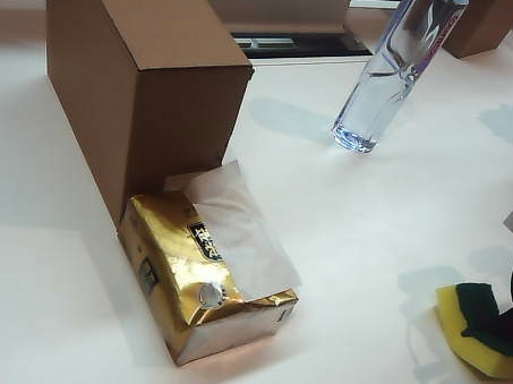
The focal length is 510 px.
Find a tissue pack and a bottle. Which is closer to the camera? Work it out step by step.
Tissue pack: pixel (204, 315), depth ≈ 37.6 cm
Bottle: pixel (433, 3), depth ≈ 52.5 cm
Depths: 37.6 < 52.5
Closer: tissue pack
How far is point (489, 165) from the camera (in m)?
0.746
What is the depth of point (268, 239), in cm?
44.4
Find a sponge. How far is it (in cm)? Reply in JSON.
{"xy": [468, 309], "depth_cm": 50.0}
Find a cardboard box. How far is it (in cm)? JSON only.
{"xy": [148, 71], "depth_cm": 34.5}
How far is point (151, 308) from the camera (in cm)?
42.6
